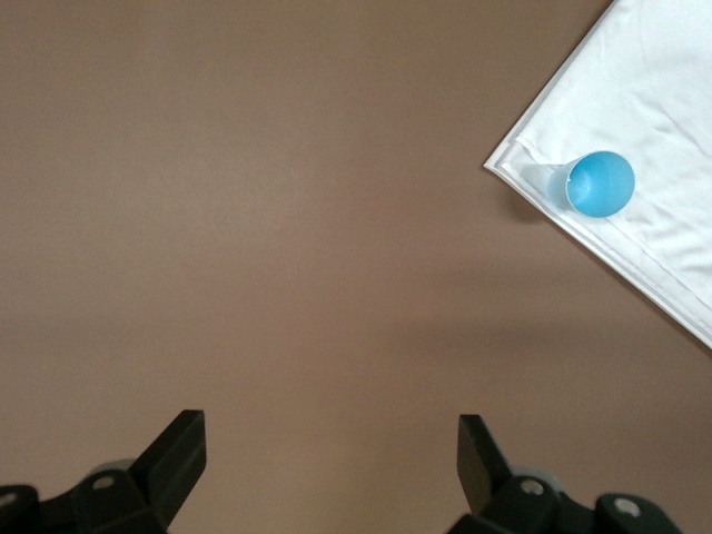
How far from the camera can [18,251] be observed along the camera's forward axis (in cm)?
56.8

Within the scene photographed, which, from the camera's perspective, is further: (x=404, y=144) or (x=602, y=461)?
(x=602, y=461)

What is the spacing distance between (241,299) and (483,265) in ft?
1.073

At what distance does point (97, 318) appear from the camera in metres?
0.578

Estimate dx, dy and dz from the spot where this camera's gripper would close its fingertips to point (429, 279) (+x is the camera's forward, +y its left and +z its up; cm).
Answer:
(41.7, -10.5, 5.1)

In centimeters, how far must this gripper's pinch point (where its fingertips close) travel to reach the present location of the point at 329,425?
45.7

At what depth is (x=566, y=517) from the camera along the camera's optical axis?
100mm

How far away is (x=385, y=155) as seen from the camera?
562 mm

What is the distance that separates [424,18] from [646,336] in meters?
0.519

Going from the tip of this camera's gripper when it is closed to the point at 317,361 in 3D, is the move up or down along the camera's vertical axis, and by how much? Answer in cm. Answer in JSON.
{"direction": "down", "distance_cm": 5.9}

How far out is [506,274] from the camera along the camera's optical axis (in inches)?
22.88

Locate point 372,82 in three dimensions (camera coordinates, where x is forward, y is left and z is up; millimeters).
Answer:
(553, -16, 243)

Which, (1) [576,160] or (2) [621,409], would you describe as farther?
(2) [621,409]

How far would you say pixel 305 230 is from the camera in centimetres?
57.0

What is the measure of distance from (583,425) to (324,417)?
0.362 meters

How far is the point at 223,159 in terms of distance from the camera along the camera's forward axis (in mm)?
561

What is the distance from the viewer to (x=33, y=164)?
558 millimetres

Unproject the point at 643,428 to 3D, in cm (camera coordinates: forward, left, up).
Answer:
(59.9, -39.8, -22.0)

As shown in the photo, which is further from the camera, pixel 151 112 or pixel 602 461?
pixel 602 461

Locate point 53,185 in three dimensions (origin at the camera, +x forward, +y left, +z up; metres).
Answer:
(0.561, 0.401, 0.114)

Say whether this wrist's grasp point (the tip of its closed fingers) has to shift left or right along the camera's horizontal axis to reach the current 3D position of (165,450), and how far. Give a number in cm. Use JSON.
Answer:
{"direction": "left", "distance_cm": 4.5}

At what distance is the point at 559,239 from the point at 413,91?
27.5cm

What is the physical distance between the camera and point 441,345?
58.9cm

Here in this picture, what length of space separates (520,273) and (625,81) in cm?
27.9

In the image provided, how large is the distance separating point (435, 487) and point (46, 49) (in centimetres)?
77.8
